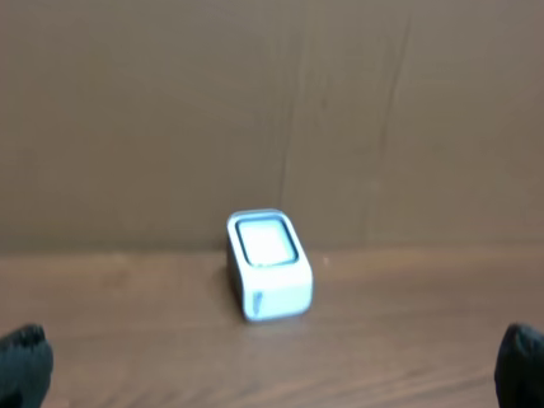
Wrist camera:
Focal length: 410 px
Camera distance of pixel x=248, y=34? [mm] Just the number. 518
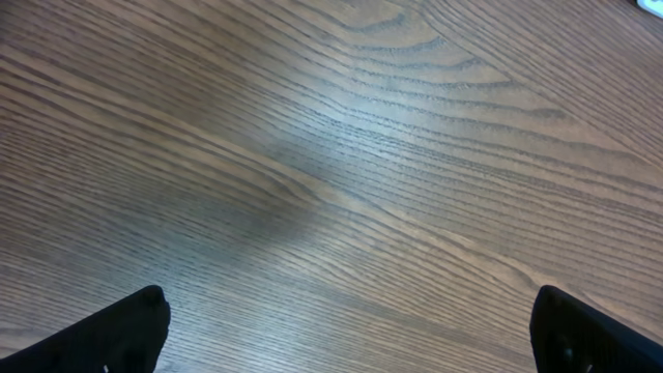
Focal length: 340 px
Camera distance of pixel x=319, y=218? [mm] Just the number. 235
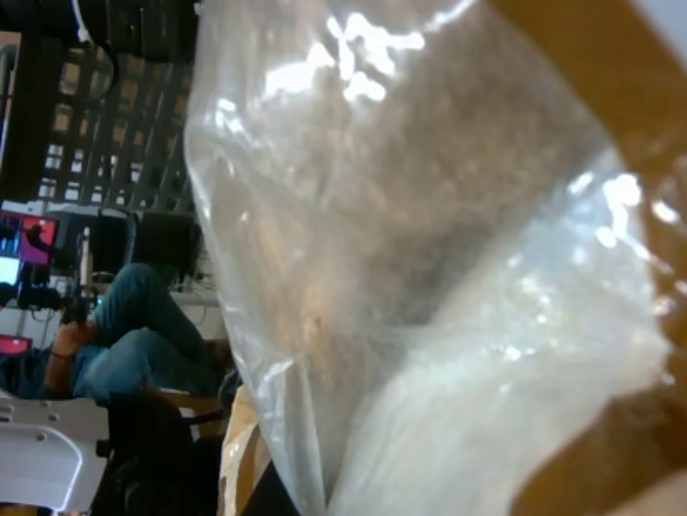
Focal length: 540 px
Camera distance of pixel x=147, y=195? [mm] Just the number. 541
